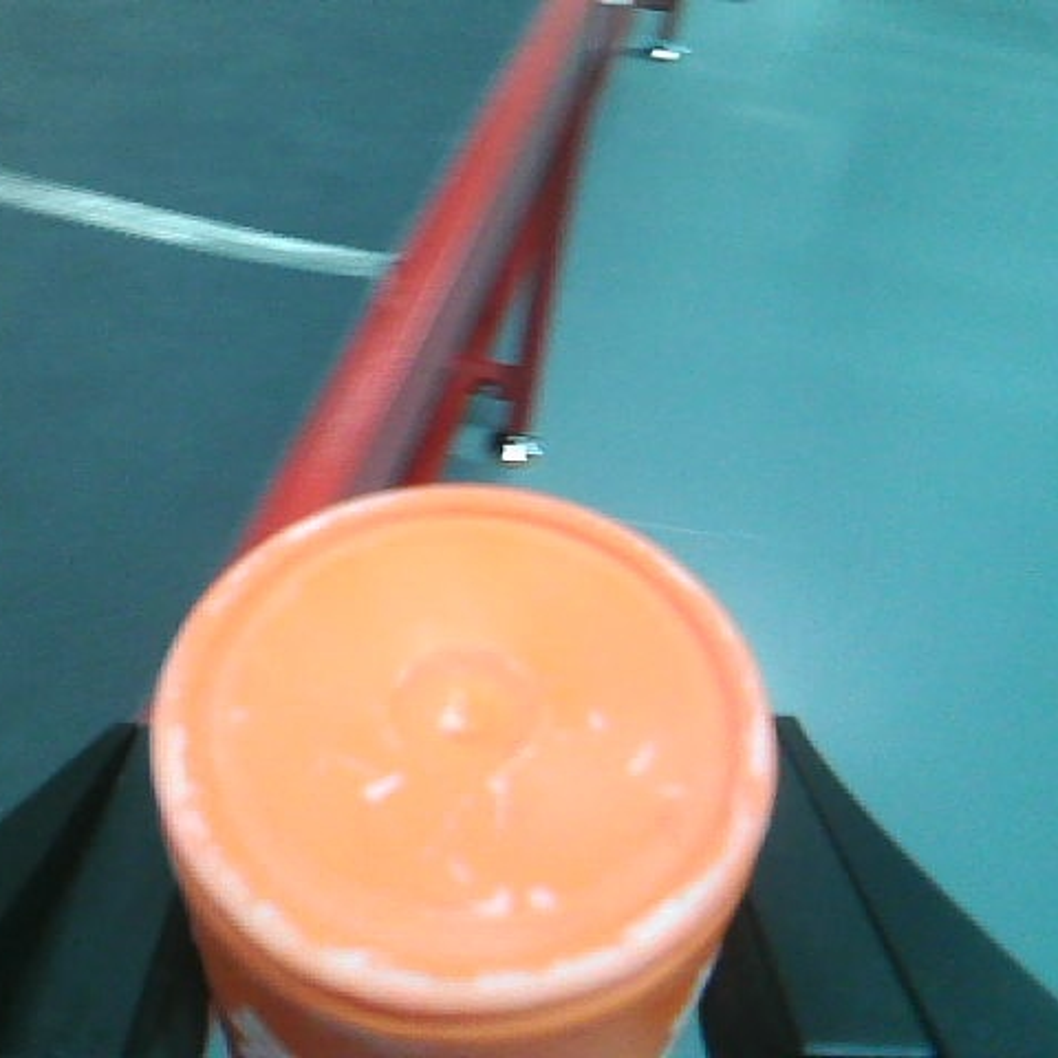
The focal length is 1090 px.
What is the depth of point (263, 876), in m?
0.080
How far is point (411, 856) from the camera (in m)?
0.082
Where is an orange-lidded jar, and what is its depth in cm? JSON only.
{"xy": [461, 728], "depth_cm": 9.0}
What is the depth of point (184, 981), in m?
0.091
